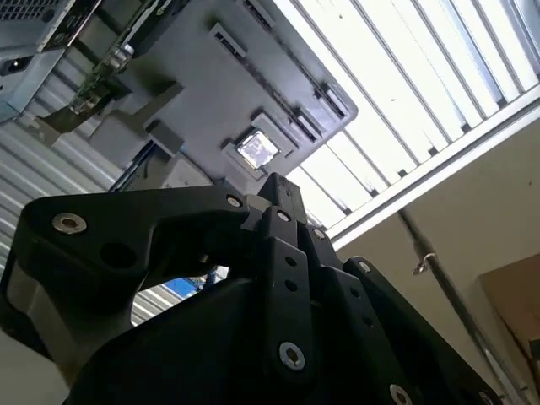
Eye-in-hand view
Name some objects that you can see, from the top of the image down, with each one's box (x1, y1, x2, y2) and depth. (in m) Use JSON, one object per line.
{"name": "gray plastic panel", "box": [128, 0, 357, 192], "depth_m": 0.341}
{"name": "metal pole", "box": [108, 141, 158, 192], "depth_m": 0.310}
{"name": "blue object", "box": [165, 278, 197, 298], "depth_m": 0.270}

